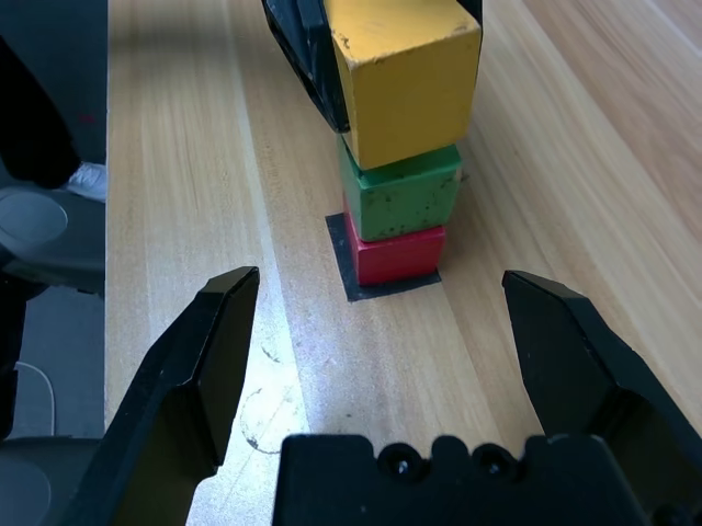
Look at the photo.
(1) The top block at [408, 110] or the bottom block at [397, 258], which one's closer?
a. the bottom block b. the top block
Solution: b
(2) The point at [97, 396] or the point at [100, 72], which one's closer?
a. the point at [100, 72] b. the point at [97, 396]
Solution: b
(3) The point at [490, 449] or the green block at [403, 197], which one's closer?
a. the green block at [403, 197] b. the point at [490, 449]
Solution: b
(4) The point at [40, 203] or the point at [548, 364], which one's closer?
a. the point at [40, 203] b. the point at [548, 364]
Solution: b
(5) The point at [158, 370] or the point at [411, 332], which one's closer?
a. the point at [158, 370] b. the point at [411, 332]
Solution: a
